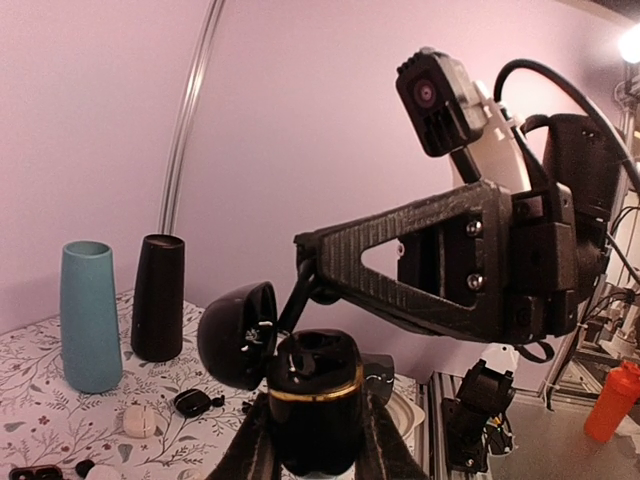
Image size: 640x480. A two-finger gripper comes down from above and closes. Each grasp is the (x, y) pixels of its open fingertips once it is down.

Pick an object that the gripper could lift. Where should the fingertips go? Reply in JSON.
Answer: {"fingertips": [[116, 424], [162, 425]]}

